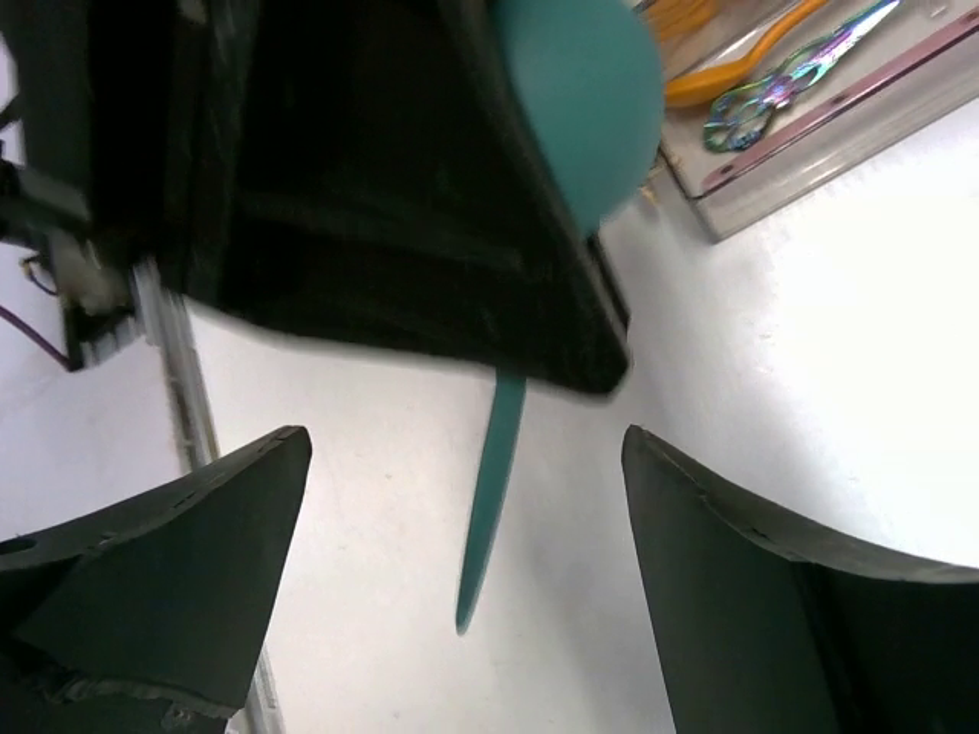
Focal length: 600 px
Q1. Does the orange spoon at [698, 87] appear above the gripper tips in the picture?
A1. yes

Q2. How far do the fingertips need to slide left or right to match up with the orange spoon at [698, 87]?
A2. right: 95 millimetres

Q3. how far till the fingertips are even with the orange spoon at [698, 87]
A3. 176 millimetres

